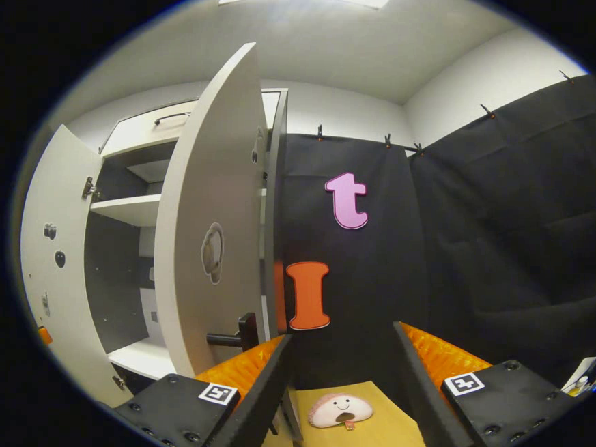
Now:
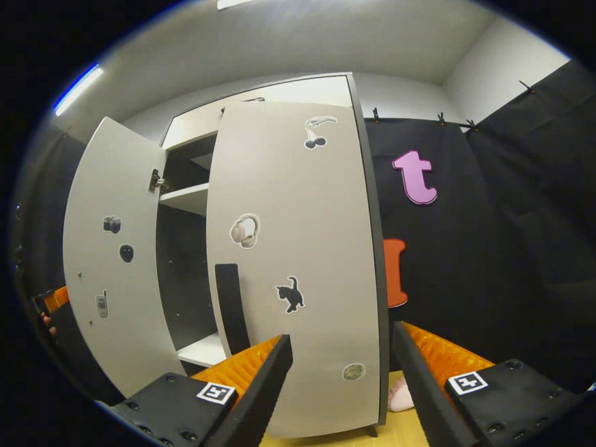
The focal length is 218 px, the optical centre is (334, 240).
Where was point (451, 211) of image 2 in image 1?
[380, 237]
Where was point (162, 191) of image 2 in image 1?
[94, 199]
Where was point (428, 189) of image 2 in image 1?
[358, 213]
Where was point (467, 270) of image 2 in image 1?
[393, 296]
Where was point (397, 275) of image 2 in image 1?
[319, 298]
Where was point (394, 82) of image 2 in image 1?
[352, 101]
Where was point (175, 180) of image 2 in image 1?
[106, 189]
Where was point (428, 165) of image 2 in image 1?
[362, 188]
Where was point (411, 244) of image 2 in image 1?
[334, 268]
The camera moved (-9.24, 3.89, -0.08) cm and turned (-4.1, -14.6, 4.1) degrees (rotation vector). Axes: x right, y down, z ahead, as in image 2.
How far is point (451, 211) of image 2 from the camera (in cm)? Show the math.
In image 1: (380, 237)
Lens distortion: too large to triangulate
Depth by eye ≈ 87.7 cm
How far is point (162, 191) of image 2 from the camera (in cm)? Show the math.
In image 1: (94, 199)
Lens distortion: too large to triangulate
Depth by eye ≈ 41.5 cm
